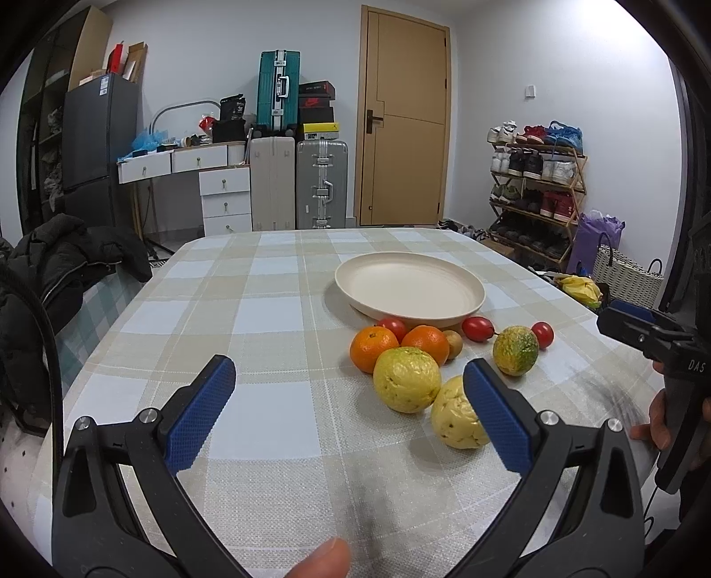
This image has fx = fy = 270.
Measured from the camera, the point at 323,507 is 11.6 cm away.
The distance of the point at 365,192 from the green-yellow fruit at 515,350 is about 232.3 cm.
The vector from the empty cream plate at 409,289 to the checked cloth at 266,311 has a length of 19.0 cm.
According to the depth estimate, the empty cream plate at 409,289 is 36.9 cm from the camera.
